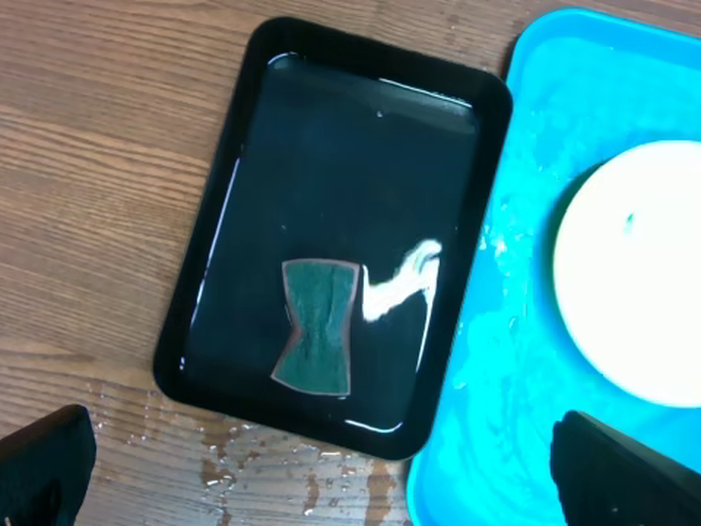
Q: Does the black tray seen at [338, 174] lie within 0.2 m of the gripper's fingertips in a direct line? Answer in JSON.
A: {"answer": false}
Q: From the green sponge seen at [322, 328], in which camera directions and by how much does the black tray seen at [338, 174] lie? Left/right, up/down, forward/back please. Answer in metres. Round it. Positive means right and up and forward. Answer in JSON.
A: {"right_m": 0.01, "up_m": 0.11, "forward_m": 0.03}
